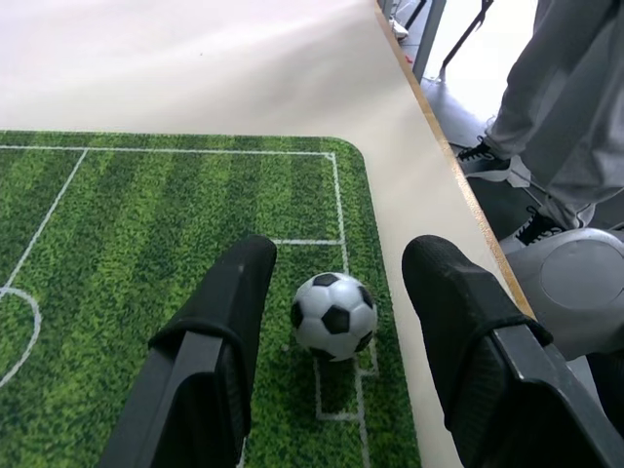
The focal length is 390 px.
| foreground pick, the ball at pixel (333,313) vs pixel (519,334) | Pixel (519,334) |
| foreground pick, pixel (61,365) vs pixel (561,252) | Pixel (61,365) |
| foreground pick, pixel (187,95) vs pixel (561,136) | Pixel (187,95) |
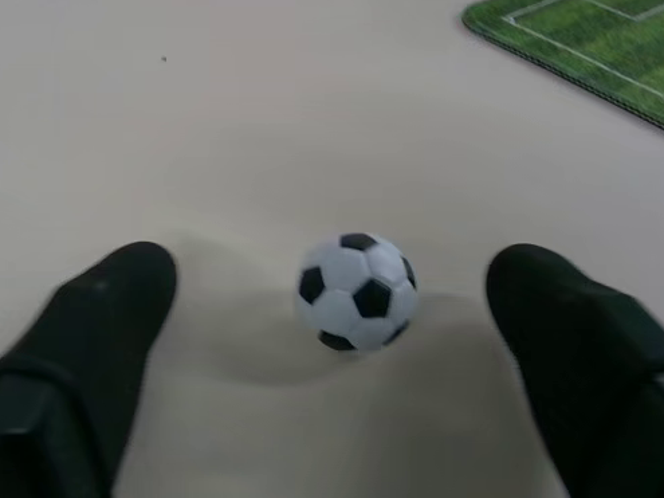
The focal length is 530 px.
| foreground pick, pixel (592,112) vs pixel (309,379) | Pixel (309,379) |
